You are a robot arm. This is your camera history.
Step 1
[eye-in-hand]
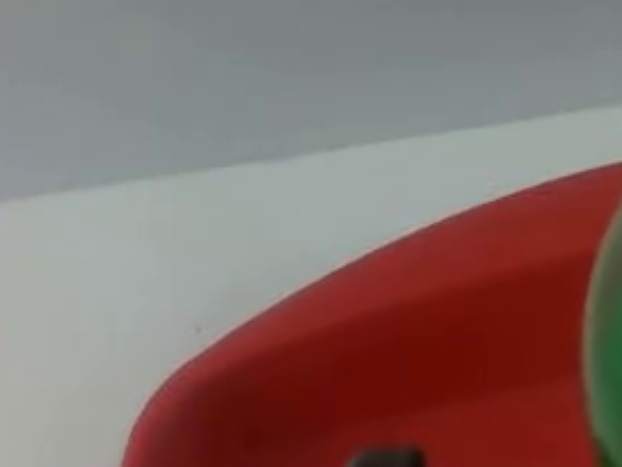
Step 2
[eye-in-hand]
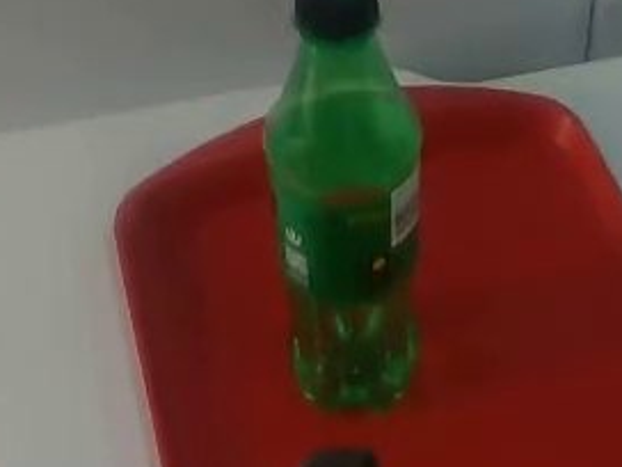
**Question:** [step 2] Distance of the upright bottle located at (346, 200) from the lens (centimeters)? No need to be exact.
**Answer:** 53 centimetres.

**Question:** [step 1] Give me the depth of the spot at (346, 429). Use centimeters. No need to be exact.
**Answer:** 29 centimetres.

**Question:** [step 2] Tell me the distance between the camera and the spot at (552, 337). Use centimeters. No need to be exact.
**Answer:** 67 centimetres.

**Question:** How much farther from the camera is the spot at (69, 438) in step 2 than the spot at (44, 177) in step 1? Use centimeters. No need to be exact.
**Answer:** 29 centimetres.

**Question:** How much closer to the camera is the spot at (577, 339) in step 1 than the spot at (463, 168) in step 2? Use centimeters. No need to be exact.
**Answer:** 45 centimetres.

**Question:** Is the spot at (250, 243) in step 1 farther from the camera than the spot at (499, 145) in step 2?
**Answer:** No.

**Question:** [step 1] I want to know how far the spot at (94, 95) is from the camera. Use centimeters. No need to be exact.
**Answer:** 34 centimetres.

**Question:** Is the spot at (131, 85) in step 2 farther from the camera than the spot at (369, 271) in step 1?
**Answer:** Yes.

